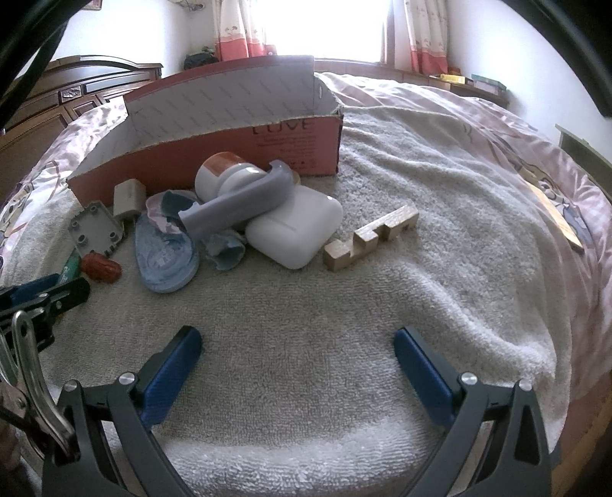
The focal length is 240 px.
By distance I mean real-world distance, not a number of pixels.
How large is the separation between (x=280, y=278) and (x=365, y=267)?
0.048 m

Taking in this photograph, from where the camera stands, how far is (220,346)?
0.344 ft

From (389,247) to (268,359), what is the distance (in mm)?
96

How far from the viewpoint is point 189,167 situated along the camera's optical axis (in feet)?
0.535

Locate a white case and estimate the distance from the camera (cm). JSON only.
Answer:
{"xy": [295, 229], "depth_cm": 12.3}

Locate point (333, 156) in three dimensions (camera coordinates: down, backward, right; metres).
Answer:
(-0.083, -0.170, 0.029)

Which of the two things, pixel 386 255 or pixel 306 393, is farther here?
pixel 386 255

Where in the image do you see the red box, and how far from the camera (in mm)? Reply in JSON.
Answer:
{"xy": [240, 145], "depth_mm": 154}

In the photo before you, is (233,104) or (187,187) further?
(233,104)

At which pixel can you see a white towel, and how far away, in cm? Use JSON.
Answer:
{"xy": [421, 172], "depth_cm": 18.7}

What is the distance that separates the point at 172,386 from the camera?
0.076 metres

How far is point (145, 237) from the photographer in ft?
0.444

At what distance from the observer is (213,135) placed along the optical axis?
0.471 feet

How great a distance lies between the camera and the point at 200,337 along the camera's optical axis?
10.4cm

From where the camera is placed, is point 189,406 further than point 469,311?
No

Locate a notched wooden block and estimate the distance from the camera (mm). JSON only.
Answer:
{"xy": [371, 235], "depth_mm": 128}

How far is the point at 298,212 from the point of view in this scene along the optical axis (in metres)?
0.129

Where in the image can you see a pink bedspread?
[536, 153]

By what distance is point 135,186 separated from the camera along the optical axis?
150mm

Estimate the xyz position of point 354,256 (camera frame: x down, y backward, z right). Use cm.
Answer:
(-0.3, -12.8, 3.2)

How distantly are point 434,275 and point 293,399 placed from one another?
0.343ft

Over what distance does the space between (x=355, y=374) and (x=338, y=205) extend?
3.75 inches
